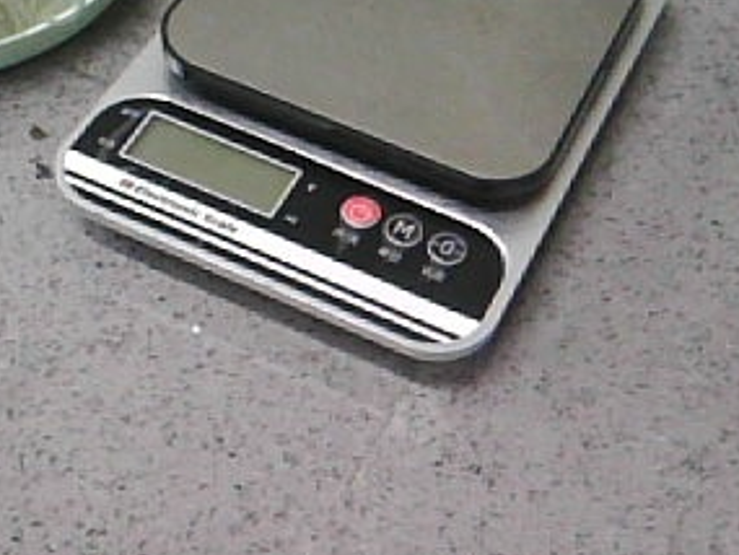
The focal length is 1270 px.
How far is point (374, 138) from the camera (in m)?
0.392
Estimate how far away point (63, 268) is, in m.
0.401
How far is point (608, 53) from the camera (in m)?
0.418
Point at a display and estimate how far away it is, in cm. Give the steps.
Location: (200, 159)
Endpoints: (136, 135), (285, 195)
Size in the image = √((285 − 136)² + (195 − 135)²) = 161 px
Real size ≈ 5.3 cm
Depth = focal length × real size ÷ size in the image = 1270 × 5.3 ÷ 161 = 41.8 cm
